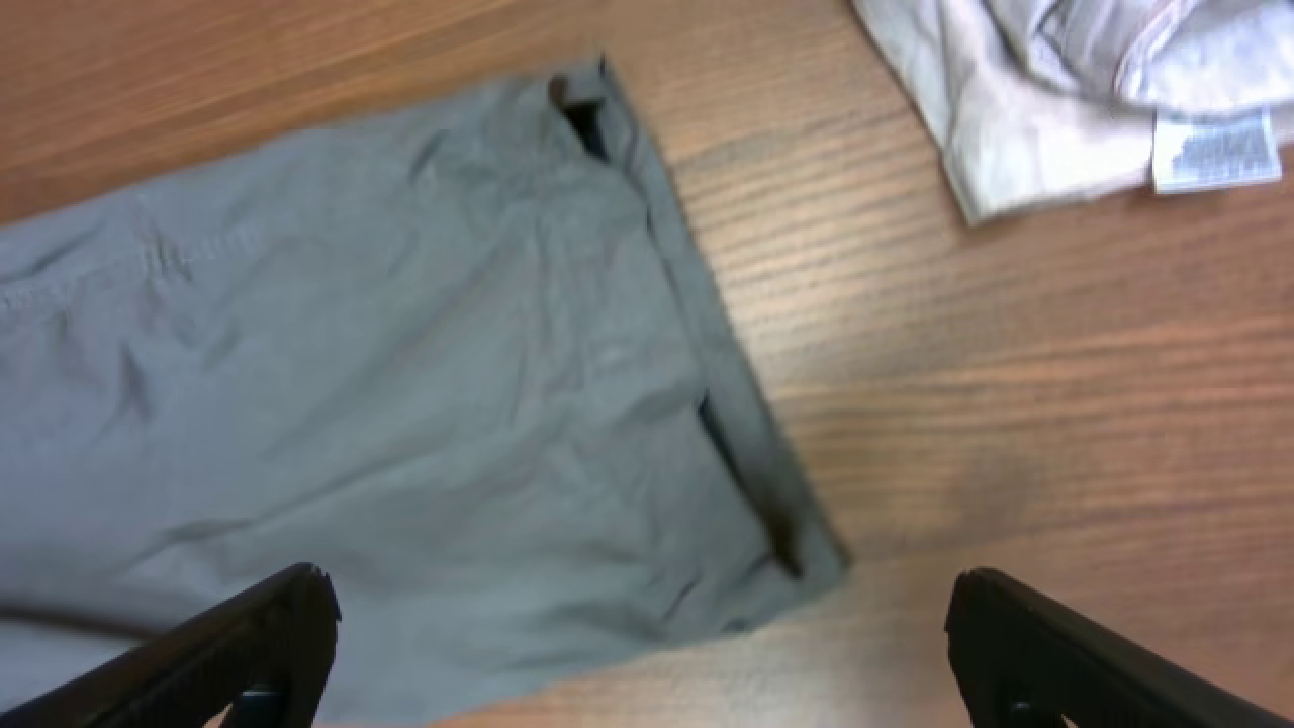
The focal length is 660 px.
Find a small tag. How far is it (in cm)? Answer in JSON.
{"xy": [1216, 152], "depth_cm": 24.1}
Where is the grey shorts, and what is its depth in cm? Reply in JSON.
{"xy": [375, 367], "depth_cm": 35.1}
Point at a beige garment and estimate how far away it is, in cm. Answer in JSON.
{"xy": [1040, 77], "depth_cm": 24.9}
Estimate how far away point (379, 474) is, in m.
0.35
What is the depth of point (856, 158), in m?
0.30
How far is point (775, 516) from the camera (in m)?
0.30
